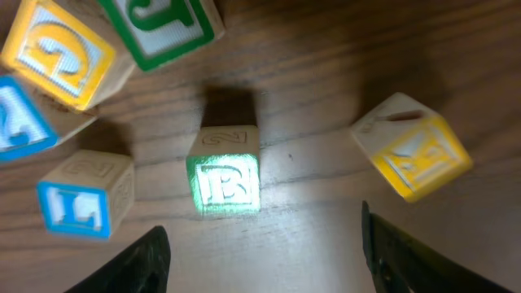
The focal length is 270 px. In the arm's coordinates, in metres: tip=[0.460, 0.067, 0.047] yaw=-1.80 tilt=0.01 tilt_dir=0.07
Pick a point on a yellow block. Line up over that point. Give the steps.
Yellow block: at (54, 52)
Going straight down, the gripper lands at: (258, 199)
Gap right in the picture: about -0.070 m
Gap up in the picture: about 0.064 m
Picture right, in the arm's axes = (cos(yaw), sin(yaw)) = (cos(-1.80), sin(-1.80)) = (-0.227, -0.974)
Picture up, in the arm's axes = (-sin(yaw), cos(yaw)) = (0.974, -0.227)
Move = gap right * picture right + gap up * picture up = -0.070 * (-0.227, -0.974) + 0.064 * (0.974, -0.227) = (0.078, 0.054) m
Target = tip + move = (0.460, 0.067) + (0.078, 0.054) = (0.538, 0.121) m
Length of the move = sqrt(0.078^2 + 0.054^2) = 0.095 m
Lined up before moving (within 0.02 m)? 0.095 >= 0.02, so no
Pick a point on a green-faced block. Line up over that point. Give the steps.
Green-faced block: at (223, 157)
Going straight down, the gripper lands at: (258, 199)
Gap right in the picture: about -0.014 m
Gap up in the picture: about 0.021 m
Picture right, in the arm's axes = (cos(yaw), sin(yaw)) = (cos(-1.80), sin(-1.80)) = (-0.227, -0.974)
Picture up, in the arm's axes = (-sin(yaw), cos(yaw)) = (0.974, -0.227)
Move = gap right * picture right + gap up * picture up = -0.014 * (-0.227, -0.974) + 0.021 * (0.974, -0.227) = (0.024, 0.009) m
Target = tip + move = (0.460, 0.067) + (0.024, 0.009) = (0.484, 0.076) m
Length of the move = sqrt(0.024^2 + 0.009^2) = 0.026 m
Lined up before moving (within 0.02 m)? 0.026 >= 0.02, so no
